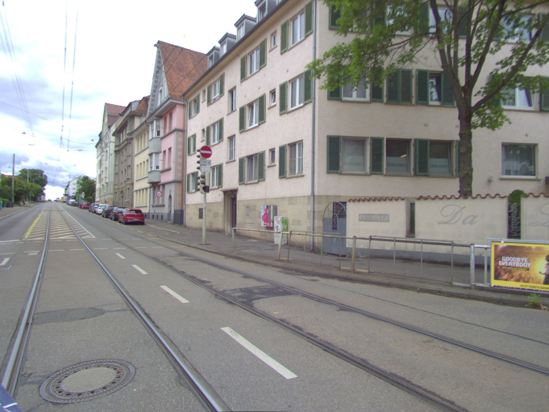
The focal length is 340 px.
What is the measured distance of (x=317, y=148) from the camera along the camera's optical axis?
1417 centimetres

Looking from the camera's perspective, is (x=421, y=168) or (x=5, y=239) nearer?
(x=421, y=168)

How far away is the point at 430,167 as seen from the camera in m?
14.8

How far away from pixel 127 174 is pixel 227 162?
111ft

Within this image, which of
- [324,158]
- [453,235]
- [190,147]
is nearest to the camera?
[453,235]

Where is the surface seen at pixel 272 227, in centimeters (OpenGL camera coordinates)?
(-9, -99, -1633)

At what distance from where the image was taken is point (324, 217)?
1409cm

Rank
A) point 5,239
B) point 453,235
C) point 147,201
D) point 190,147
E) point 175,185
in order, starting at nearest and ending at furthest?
point 453,235, point 5,239, point 190,147, point 175,185, point 147,201

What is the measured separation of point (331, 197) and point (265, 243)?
14.1 feet

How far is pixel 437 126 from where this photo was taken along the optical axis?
14960mm

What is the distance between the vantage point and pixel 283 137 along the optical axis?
52.8 feet

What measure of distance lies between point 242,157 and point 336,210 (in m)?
7.50

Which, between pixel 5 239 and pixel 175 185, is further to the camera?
pixel 175 185

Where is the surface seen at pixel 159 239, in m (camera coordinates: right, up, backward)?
(-6.61, -1.88, -19.27)

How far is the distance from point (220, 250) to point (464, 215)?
8699mm

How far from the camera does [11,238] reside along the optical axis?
18085 mm

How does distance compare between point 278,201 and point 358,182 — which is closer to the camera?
point 358,182

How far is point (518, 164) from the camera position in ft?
53.0

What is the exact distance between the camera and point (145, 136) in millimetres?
40083

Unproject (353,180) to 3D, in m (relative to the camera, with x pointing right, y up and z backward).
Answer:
(3.25, 1.03, -14.32)

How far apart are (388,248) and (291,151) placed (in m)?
6.45

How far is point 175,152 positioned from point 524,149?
24690 millimetres

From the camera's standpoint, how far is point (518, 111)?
15624mm
